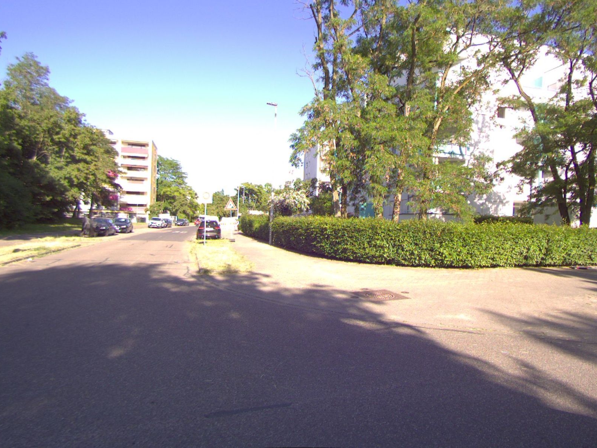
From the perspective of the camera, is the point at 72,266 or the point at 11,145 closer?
the point at 72,266

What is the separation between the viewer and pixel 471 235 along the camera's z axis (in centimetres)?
1219

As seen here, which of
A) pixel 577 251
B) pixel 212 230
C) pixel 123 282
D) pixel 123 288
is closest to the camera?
pixel 123 288

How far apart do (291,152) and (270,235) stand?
6.83m

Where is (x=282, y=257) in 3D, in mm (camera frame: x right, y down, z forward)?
(-647, 1279, 14838)

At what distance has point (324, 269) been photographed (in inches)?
457

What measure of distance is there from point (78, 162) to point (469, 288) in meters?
39.3

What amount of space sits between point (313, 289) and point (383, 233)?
4.91 metres

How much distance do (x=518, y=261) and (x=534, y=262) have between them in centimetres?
107

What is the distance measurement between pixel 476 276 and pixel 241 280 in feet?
21.9

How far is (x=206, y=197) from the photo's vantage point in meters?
20.2

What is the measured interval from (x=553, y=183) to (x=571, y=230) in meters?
8.99

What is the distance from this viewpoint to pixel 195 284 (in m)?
8.94

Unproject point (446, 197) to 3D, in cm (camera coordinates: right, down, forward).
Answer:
(753, -128, 1854)

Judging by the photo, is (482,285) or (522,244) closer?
(482,285)

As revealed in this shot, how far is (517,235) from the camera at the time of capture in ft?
41.7

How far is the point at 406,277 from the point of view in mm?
10360

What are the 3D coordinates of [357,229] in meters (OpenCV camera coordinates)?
(2.12, 0.20, 13.18)

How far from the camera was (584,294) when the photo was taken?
8427 millimetres

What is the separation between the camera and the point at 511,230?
1269 cm

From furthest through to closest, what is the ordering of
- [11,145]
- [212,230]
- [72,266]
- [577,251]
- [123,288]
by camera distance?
[11,145], [212,230], [577,251], [72,266], [123,288]

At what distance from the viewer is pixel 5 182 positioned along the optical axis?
25.0m
